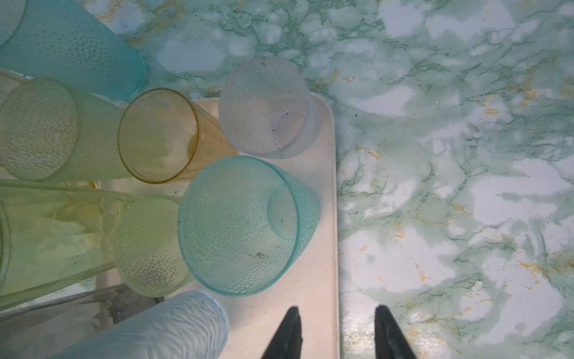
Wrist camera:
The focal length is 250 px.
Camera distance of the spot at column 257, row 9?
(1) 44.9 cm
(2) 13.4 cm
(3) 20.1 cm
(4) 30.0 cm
(4) 30.0 cm
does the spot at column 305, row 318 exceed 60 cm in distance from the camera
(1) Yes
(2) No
(2) No
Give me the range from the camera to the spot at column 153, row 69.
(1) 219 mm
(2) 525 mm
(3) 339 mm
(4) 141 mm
(3) 339 mm
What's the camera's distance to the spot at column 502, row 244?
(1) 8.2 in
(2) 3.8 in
(1) 8.2 in
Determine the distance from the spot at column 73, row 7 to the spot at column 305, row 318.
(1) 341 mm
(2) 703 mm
(1) 341 mm
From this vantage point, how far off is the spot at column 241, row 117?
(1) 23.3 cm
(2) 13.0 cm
(1) 23.3 cm
